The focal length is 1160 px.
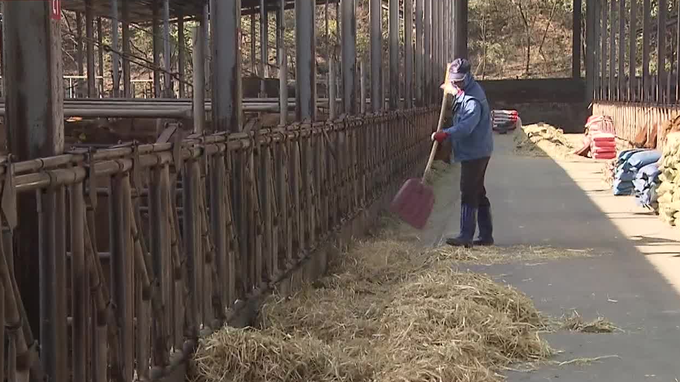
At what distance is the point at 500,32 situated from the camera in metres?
77.8

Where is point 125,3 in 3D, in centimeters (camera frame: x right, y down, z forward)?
(-492, -430, 2677)

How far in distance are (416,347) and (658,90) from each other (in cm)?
2554

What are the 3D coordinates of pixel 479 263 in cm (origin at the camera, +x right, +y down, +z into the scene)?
(134, 70, 1116)

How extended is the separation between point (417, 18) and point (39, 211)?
2197cm

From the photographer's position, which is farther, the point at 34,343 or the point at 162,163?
the point at 162,163

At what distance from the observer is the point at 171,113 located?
27.4 feet

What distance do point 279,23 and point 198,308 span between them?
21968 mm

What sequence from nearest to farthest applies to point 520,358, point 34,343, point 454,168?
point 34,343, point 520,358, point 454,168

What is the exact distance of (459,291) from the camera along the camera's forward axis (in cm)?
836

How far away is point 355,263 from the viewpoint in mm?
10717

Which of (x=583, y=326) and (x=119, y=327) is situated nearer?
(x=119, y=327)

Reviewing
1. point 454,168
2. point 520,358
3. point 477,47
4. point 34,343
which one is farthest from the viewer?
point 477,47

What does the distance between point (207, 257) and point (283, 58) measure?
14.8ft

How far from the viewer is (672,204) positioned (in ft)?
46.1

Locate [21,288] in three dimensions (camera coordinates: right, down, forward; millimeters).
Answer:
(-1243, 381, 4540)

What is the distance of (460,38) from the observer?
50.8 m

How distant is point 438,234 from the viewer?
44.9ft

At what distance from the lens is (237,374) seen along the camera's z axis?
5.78 metres

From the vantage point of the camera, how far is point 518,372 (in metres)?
6.73

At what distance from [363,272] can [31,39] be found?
5975mm

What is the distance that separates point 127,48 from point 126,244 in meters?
22.6

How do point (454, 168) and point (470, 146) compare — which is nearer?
point (470, 146)
